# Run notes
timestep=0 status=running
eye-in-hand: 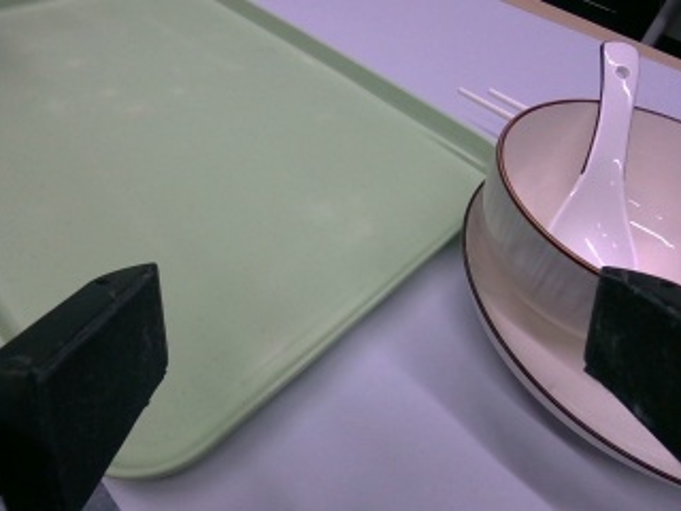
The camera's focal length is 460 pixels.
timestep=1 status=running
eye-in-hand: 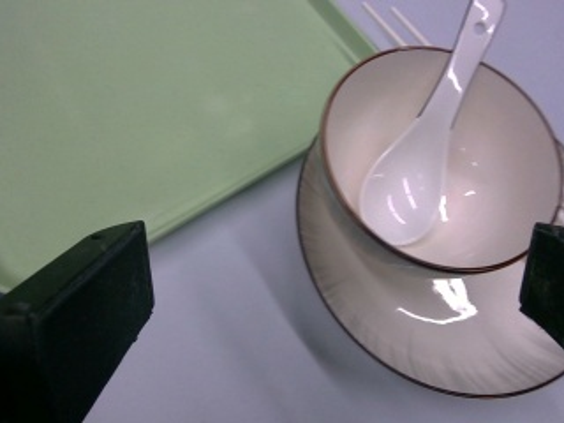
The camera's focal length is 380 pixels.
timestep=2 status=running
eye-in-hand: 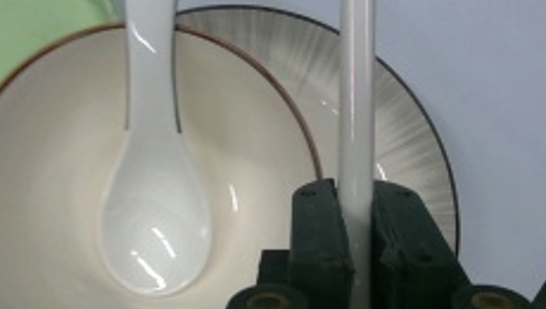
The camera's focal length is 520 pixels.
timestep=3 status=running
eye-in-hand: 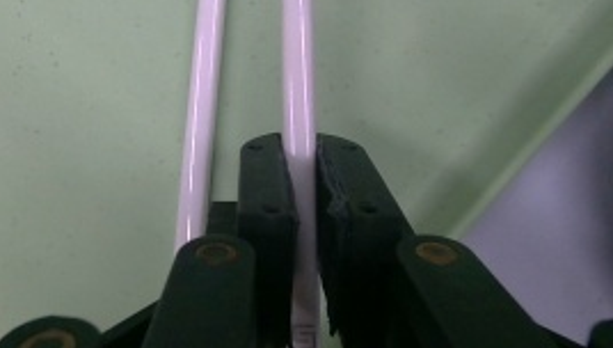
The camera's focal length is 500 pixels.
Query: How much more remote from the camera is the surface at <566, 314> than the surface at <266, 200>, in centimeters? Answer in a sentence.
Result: The depth of the surface at <566, 314> minus the depth of the surface at <266, 200> comes out to 5.2 cm.
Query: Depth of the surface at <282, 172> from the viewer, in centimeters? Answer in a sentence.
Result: Looking through the camera, the surface at <282, 172> is about 8.6 cm away.
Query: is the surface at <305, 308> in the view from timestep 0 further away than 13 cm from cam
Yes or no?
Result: yes
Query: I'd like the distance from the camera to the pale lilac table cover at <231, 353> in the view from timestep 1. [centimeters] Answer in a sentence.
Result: In camera coordinates, the pale lilac table cover at <231, 353> in the view from timestep 1 has a depth of 19.7 cm.
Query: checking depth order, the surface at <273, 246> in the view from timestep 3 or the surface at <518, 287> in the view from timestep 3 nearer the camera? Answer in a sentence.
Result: Between the surface at <273, 246> in the view from timestep 3 and the surface at <518, 287> in the view from timestep 3, the lens is nearest to the surface at <273, 246> in the view from timestep 3.
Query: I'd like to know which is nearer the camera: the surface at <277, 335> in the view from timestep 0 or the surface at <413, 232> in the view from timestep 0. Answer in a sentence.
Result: When the surface at <277, 335> in the view from timestep 0 and the surface at <413, 232> in the view from timestep 0 are compared by distance to the camera, the closer is the surface at <277, 335> in the view from timestep 0.
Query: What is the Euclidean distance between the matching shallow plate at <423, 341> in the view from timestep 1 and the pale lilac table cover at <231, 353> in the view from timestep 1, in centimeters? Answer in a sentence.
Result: The distance of the matching shallow plate at <423, 341> in the view from timestep 1 from the pale lilac table cover at <231, 353> in the view from timestep 1 is about 9.7 cm.
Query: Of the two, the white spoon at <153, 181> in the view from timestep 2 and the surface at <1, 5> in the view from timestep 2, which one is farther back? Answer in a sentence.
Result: Comparing how far the white spoon at <153, 181> in the view from timestep 2 and the surface at <1, 5> in the view from timestep 2 are from the camera, the farther is the surface at <1, 5> in the view from timestep 2.
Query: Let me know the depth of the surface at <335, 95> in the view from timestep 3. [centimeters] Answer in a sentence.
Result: Relative to the camera, the surface at <335, 95> in the view from timestep 3 sits at a depth of 11.5 cm.
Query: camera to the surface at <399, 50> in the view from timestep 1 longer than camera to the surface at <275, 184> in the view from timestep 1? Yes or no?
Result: no
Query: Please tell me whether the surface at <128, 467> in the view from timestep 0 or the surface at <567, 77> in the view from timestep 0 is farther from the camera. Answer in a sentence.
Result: Of the pair the surface at <128, 467> in the view from timestep 0 and the surface at <567, 77> in the view from timestep 0, the one farther out is the surface at <567, 77> in the view from timestep 0.
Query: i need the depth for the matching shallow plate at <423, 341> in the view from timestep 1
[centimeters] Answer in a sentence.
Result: The matching shallow plate at <423, 341> in the view from timestep 1 is at a depth of 18.5 cm.
